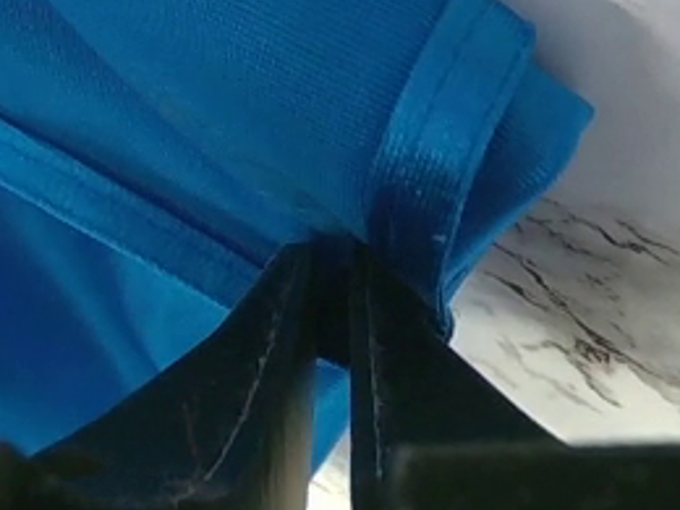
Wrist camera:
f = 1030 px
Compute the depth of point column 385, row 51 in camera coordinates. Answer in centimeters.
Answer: Point column 385, row 51 sits about 10.3 cm away.
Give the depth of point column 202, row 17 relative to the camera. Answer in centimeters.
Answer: It's about 10.7 cm away.
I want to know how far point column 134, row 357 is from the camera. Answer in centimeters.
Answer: The depth is 16.3 cm.
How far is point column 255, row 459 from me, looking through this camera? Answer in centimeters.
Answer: Roughly 9.2 cm from the viewpoint.
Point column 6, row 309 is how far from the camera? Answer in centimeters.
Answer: It's roughly 15.9 cm from the lens.
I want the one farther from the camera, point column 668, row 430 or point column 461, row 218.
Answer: The farther one is point column 668, row 430.
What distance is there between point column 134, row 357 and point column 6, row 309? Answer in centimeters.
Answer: ~2.1 cm
